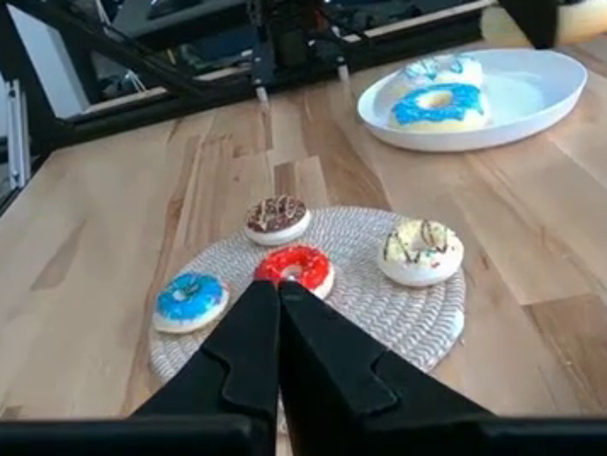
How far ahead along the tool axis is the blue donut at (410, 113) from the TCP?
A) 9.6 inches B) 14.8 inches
B) 14.8 inches
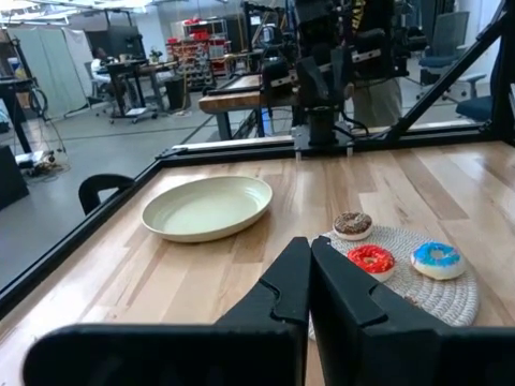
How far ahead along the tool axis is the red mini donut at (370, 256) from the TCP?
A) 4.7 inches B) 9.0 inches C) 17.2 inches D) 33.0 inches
B) 9.0 inches
